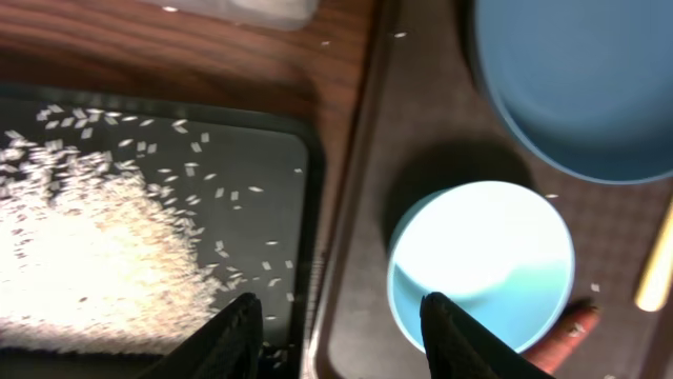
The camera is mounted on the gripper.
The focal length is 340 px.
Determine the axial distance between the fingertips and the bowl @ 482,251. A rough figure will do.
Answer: 0.14 meters
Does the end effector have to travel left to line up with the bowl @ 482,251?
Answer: no
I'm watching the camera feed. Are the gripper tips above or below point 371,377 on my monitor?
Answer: above
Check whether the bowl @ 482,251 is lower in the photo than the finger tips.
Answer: no
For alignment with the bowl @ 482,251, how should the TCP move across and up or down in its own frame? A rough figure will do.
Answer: right: 0.11 meters, down: 0.08 meters
